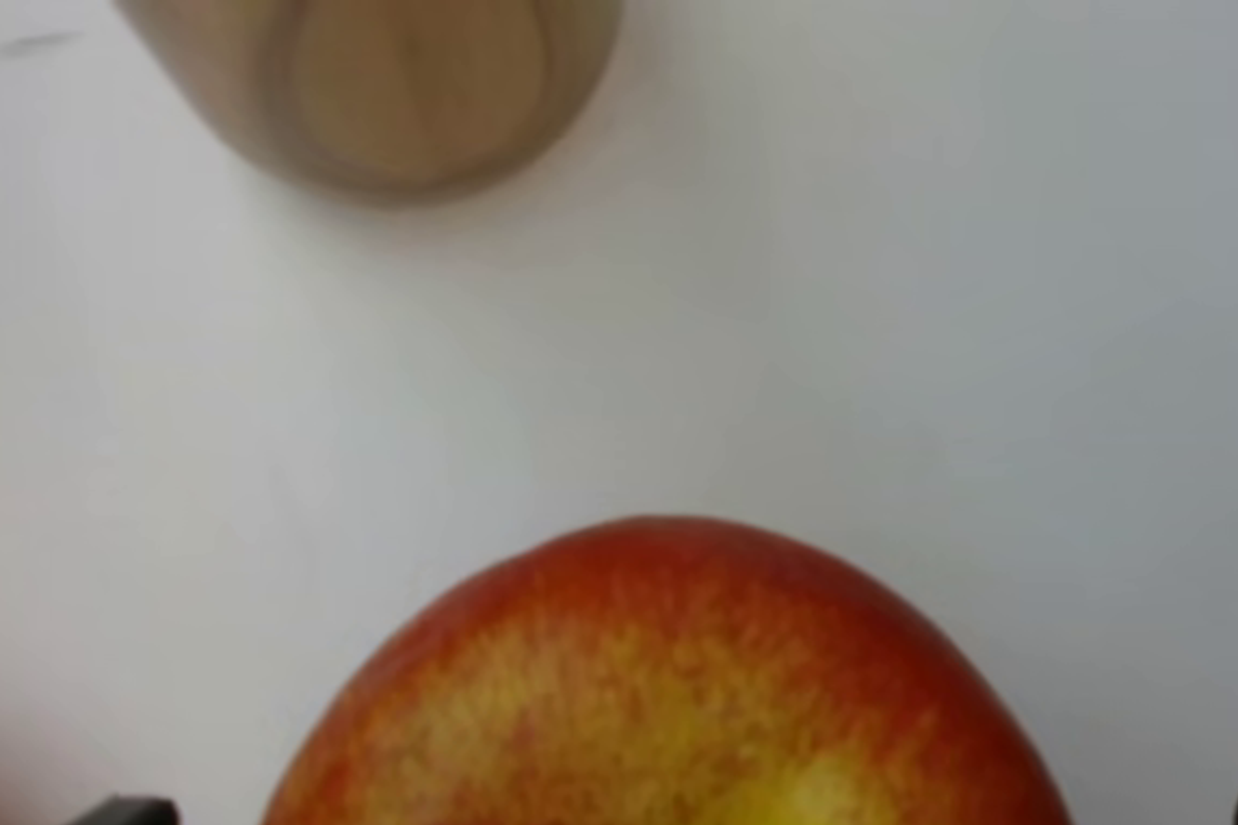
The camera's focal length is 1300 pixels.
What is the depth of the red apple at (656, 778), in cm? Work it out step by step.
Real size ≈ 6.4 cm
Edge pixels: (284, 778), (1048, 778)
Size in pixels = 1048 − 284 = 764 px
Distance = focal length × real size / size in pixels = 1300 × 6.4 / 764 = 10.9 cm
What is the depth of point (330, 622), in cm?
17.1
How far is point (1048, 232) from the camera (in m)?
0.184
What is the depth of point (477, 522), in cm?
17.5
